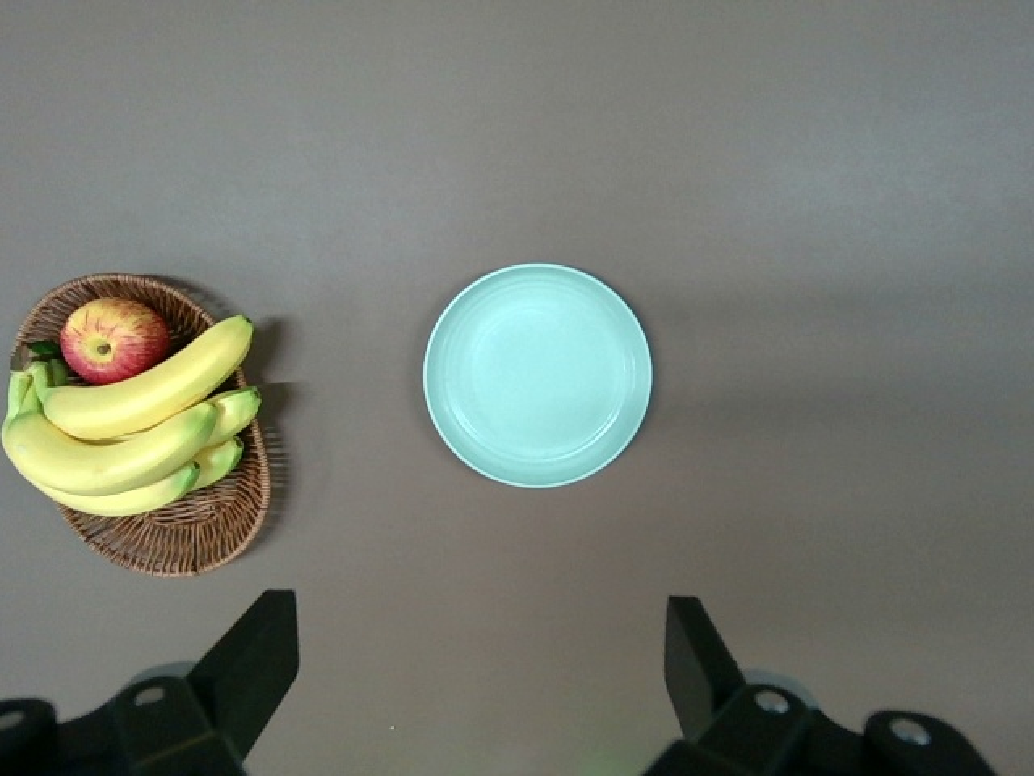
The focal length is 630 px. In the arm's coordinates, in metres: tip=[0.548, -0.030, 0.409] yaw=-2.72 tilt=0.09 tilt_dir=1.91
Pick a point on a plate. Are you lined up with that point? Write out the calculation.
Plate: at (537, 375)
Going straight down, the gripper lands at: (514, 384)
Error right in the image ~ 0.021 m
Error up in the image ~ 0.007 m
Image right, in the arm's axes = (cos(yaw), sin(yaw)) = (cos(-2.72), sin(-2.72)) = (-0.912, -0.409)
Image up, in the arm's axes = (-sin(yaw), cos(yaw)) = (0.409, -0.912)
Move = error right * image right + error up * image up = 0.021 * (-0.912, -0.409) + 0.007 * (0.409, -0.912) = (-0.016, -0.015) m
Goal = tip + move = (0.548, -0.030) + (-0.016, -0.015) = (0.532, -0.045) m
Length of the move = sqrt((-0.016)**2 + (-0.015)**2) = 0.022 m
Lined up (within 0.02 m)? 0.022 >= 0.02, so no
